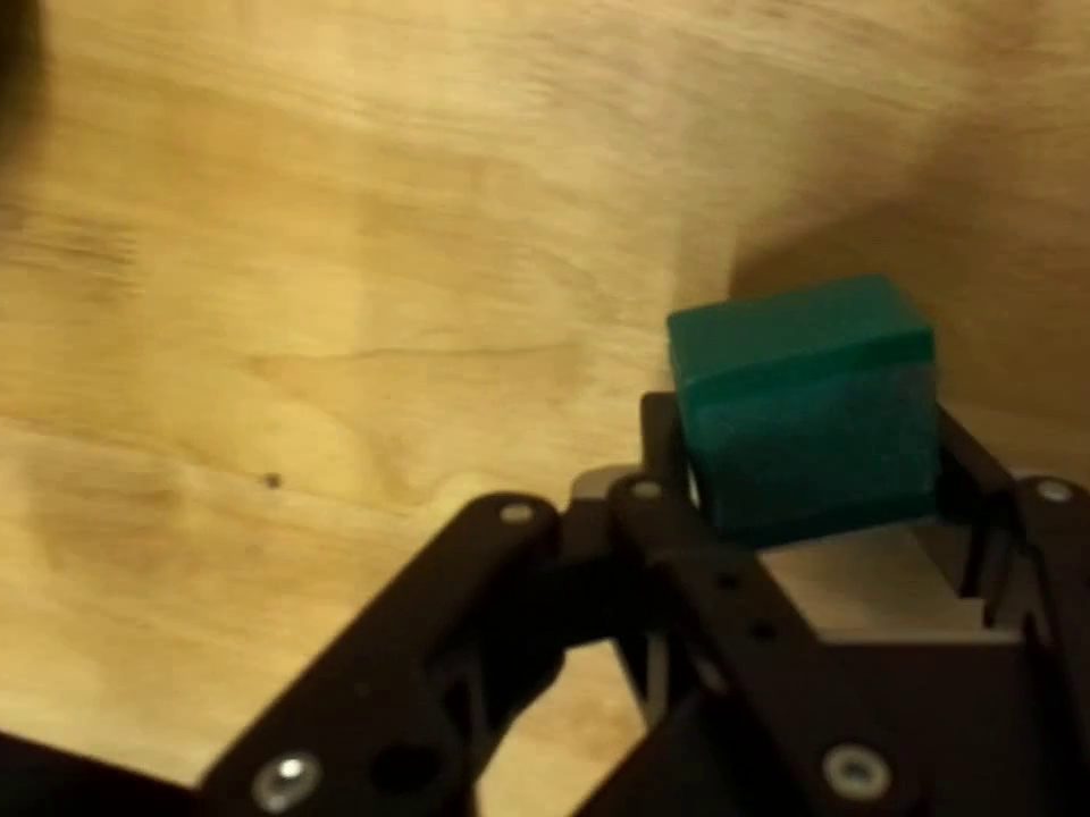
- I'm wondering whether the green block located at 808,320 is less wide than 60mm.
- Yes.
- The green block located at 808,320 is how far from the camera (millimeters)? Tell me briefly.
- The green block located at 808,320 sits about 148mm away.
